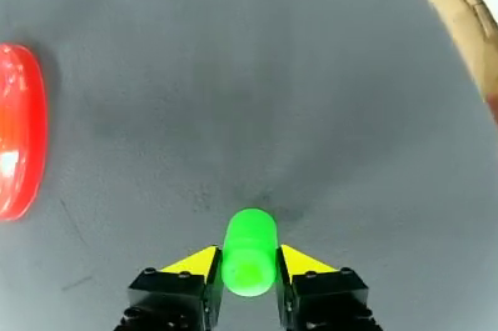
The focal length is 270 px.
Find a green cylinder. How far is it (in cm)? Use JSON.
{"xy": [249, 251], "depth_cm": 10.1}
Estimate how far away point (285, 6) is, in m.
0.154
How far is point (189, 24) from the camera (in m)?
0.157
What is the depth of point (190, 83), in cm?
15.9
